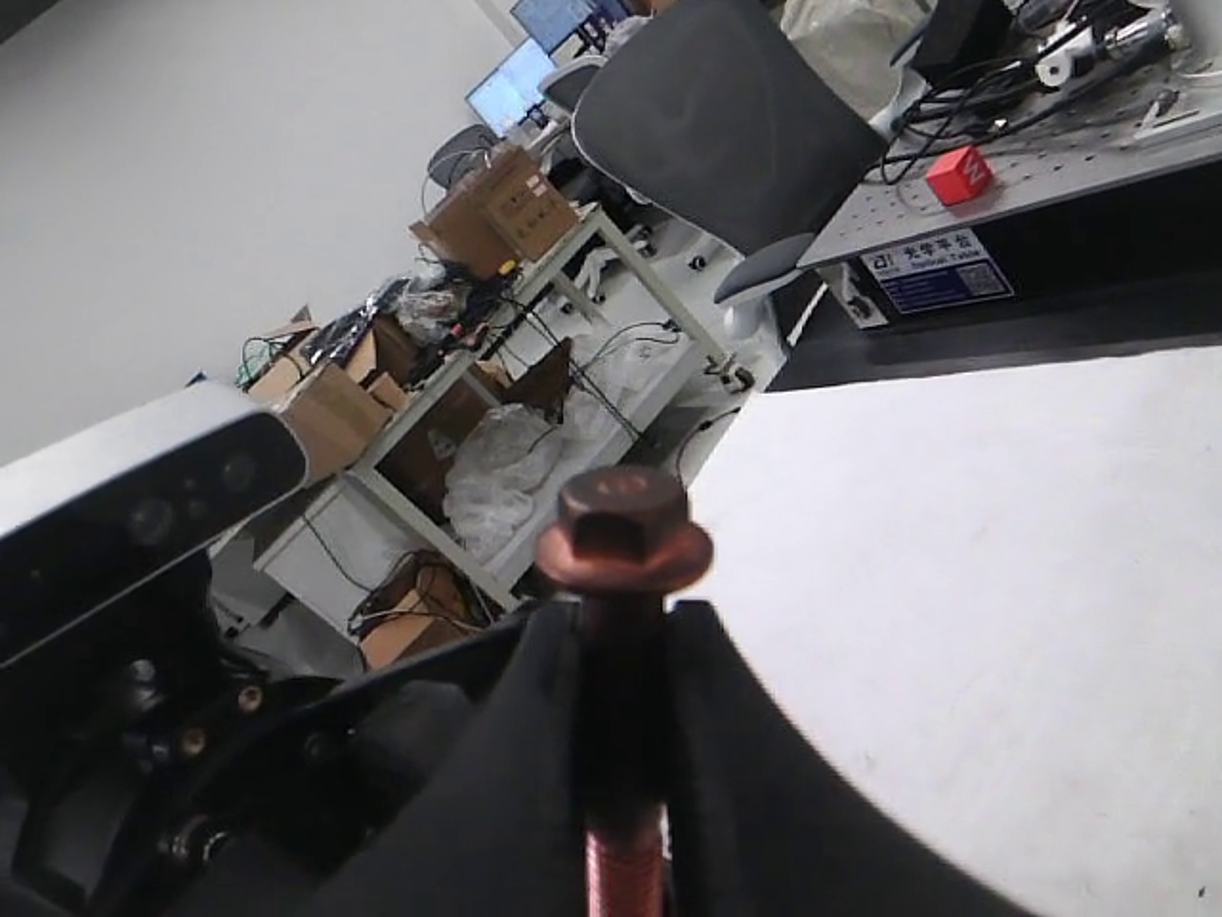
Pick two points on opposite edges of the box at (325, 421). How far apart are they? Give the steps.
True size ≈ 20.1 cm
Edge pixels: (294, 387), (358, 458)
Size in pixels = √((358 − 294)² + (458 − 387)²) = 96 px
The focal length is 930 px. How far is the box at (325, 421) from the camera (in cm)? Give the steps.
Depth = focal length × true size / size in pixels = 930 × 20.1 / 96 = 194.7 cm
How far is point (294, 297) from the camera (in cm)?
305.2
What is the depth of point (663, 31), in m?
1.401
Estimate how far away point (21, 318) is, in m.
2.771
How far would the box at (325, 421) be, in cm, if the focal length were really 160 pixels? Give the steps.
Depth = focal length × true size / size in pixels = 160 × 20.1 / 96 = 33.5 cm
